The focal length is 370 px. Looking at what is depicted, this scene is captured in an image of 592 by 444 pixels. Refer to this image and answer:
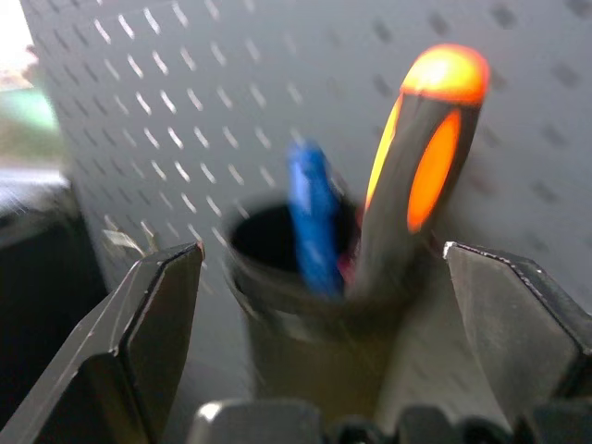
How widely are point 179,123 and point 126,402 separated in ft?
0.725

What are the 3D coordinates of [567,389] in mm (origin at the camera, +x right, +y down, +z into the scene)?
(48, 29, 63)

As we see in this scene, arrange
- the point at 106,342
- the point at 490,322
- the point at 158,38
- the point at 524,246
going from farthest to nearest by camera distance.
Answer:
1. the point at 158,38
2. the point at 524,246
3. the point at 490,322
4. the point at 106,342

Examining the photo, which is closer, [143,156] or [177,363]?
[177,363]

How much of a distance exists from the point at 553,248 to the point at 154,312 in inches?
7.65

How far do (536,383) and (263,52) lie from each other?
0.201m

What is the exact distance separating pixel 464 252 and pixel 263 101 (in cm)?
16.1

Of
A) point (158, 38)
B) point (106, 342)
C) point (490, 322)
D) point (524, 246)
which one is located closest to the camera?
point (106, 342)

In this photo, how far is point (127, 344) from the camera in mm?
63

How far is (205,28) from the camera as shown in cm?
21.6

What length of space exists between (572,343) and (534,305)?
0.40 inches

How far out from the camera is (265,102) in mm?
220

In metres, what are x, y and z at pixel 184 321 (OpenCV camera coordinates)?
(-0.027, 0.023, 0.087)

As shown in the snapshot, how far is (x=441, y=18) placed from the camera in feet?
0.543

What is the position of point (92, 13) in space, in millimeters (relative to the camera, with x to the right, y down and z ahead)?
(-139, -145, 246)

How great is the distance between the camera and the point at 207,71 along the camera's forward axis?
22.8 centimetres

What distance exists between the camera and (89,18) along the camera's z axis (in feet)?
0.820

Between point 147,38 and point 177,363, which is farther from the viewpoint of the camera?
point 147,38

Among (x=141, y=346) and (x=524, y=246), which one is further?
(x=524, y=246)

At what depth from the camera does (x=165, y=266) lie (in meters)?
0.081

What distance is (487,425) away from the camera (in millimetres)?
55

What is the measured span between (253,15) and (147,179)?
0.156m

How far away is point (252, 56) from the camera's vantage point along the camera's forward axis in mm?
212
